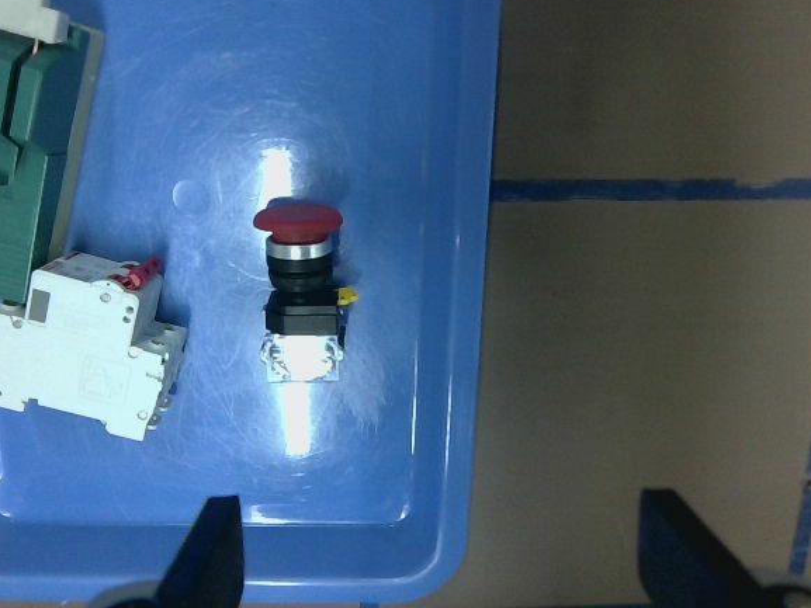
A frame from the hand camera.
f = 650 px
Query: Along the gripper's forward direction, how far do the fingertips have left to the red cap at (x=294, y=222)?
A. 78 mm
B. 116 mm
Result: B.
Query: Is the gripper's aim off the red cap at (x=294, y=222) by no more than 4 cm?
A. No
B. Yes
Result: A.
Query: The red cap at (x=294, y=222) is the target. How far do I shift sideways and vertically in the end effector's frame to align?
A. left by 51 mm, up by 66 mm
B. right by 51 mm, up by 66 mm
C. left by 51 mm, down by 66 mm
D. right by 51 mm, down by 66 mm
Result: A.
